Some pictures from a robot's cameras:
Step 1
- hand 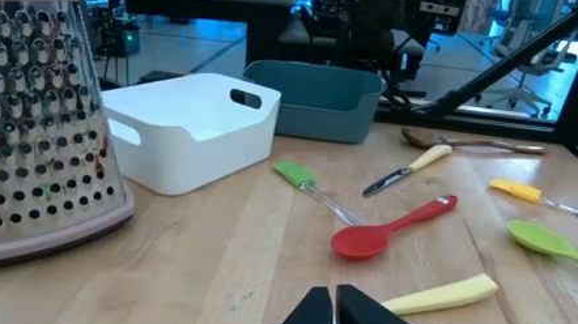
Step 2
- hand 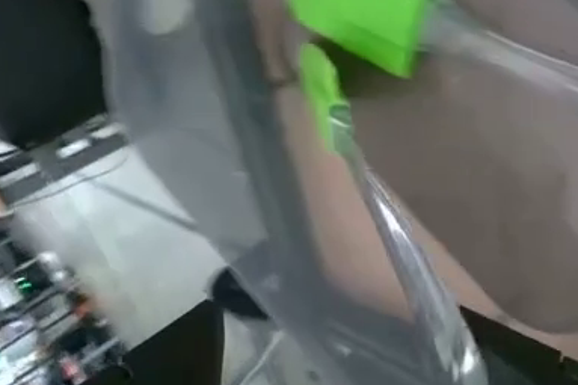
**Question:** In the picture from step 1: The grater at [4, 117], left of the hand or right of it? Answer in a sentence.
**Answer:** To bring the tool in line with the grater at [4, 117], nudge it left.

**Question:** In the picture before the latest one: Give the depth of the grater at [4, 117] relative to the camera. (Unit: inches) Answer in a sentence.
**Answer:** Relative to the camera, the grater at [4, 117] sits at a depth of 11.3 in.

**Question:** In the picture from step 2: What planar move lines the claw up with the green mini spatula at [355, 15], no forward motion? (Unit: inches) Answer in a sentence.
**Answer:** You point straight at the green mini spatula at [355, 15] after moving 0.7 in to the right and 2.6 in up.

